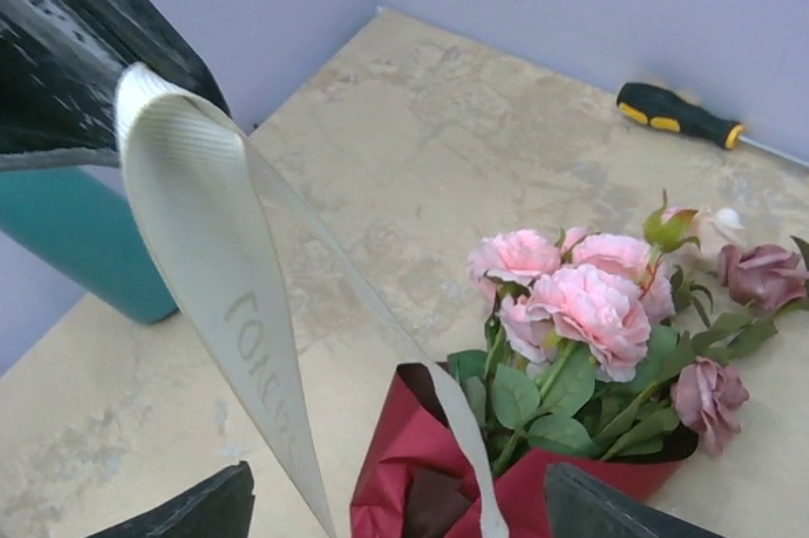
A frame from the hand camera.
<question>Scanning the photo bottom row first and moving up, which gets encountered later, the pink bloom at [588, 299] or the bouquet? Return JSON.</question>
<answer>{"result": "the pink bloom"}</answer>
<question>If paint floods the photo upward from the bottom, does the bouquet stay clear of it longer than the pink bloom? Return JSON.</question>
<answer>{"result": "no"}</answer>
